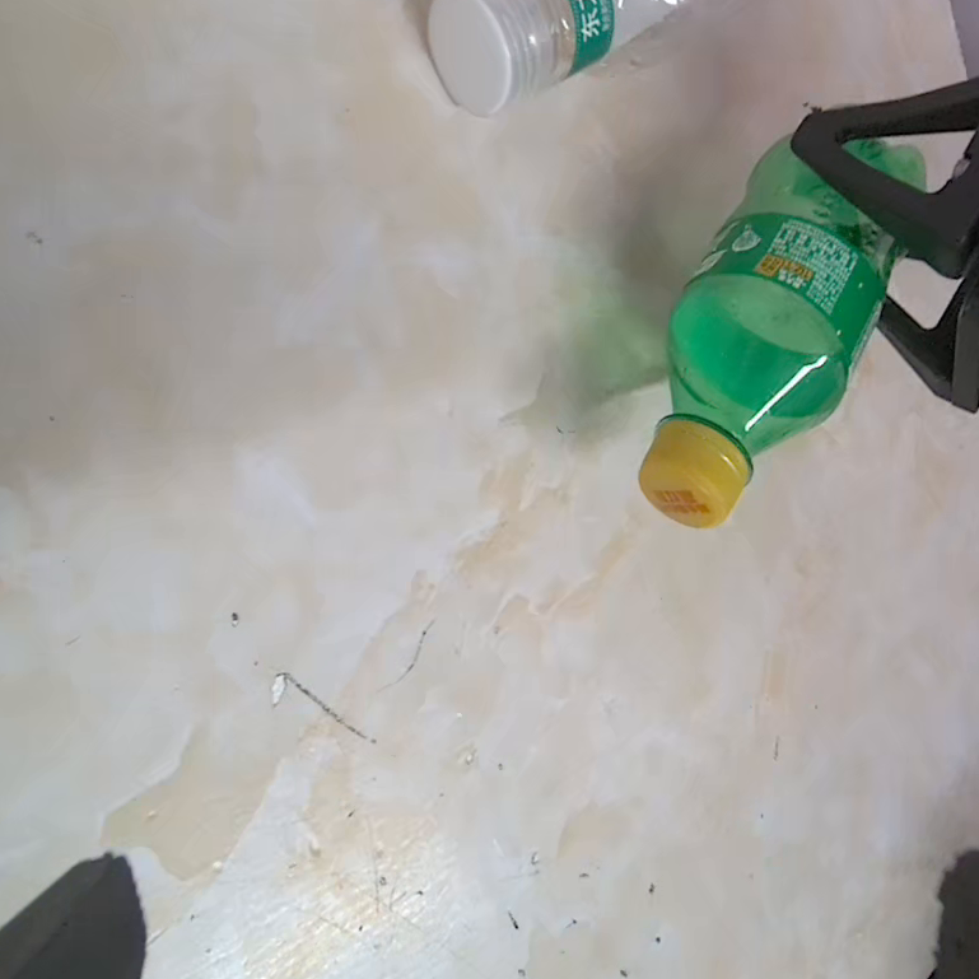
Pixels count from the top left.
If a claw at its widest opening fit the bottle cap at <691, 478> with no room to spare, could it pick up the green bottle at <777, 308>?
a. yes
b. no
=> b.
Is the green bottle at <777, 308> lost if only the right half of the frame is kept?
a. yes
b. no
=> b.
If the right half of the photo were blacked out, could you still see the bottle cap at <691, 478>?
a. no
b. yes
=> a.
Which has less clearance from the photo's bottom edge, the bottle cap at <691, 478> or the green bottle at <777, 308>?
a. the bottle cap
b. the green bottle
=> a.
